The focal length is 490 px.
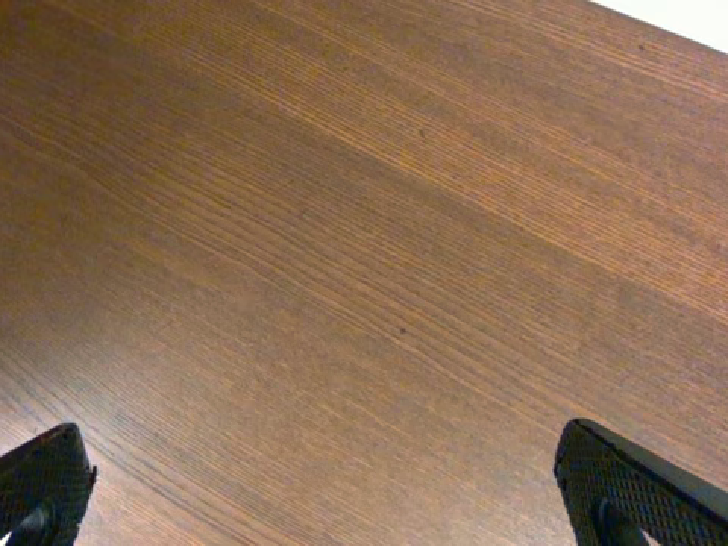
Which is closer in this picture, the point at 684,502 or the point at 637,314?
the point at 684,502

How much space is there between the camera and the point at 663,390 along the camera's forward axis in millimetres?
306

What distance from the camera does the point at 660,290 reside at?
1.014ft

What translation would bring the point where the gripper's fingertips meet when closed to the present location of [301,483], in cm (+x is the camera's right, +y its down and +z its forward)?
(-3.3, 10.3, 22.2)

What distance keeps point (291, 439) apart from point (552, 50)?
302 millimetres

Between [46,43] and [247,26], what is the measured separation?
15.7 centimetres

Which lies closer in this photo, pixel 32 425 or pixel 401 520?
pixel 401 520

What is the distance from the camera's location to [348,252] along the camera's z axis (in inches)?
12.76

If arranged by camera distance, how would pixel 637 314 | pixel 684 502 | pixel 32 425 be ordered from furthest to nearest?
1. pixel 32 425
2. pixel 637 314
3. pixel 684 502

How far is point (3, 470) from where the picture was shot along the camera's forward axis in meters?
0.069

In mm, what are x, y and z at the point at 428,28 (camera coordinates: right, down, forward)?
(42, -162, 329)

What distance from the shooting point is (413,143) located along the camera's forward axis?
0.325 m

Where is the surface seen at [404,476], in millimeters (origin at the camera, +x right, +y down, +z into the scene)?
(25, 129, 313)

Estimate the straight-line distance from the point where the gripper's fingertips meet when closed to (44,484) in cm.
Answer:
4.8

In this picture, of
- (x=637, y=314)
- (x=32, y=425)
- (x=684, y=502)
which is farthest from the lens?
(x=32, y=425)

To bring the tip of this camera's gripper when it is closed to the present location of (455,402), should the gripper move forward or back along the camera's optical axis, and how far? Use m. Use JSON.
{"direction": "forward", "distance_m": 0.219}

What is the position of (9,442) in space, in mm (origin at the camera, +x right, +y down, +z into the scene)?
(-255, 122, 333)

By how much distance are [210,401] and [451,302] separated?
0.566ft

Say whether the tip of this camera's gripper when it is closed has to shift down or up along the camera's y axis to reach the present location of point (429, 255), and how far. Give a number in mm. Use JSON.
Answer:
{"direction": "up", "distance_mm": 45}

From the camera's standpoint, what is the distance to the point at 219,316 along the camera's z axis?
1.076 ft

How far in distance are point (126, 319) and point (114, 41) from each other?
203 millimetres

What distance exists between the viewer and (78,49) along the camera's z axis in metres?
0.348

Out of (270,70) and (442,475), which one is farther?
(270,70)

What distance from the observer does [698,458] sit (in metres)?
0.302

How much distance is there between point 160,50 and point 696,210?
1.212ft

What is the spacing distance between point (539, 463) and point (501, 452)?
0.076ft

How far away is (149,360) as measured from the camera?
329 mm
